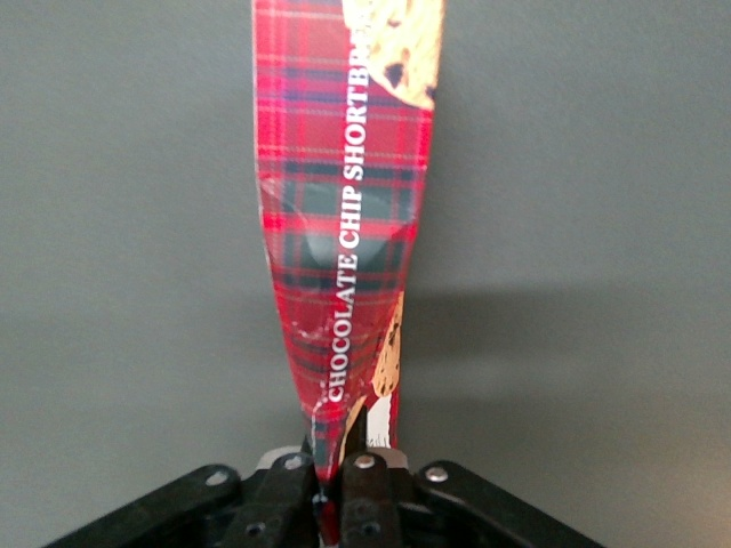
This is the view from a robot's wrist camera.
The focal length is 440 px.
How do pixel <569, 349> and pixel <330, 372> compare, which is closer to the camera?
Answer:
pixel <330, 372>
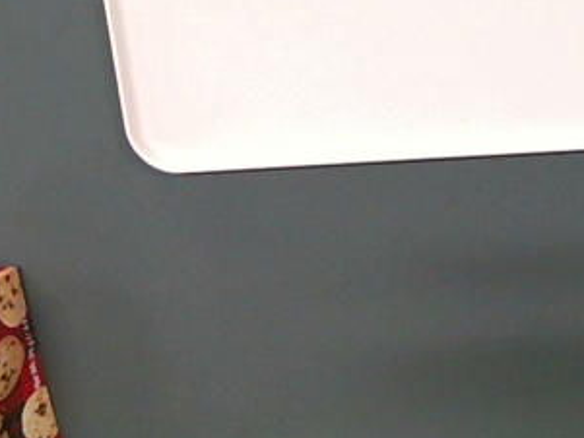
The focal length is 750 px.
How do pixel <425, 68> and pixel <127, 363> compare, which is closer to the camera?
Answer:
pixel <425, 68>
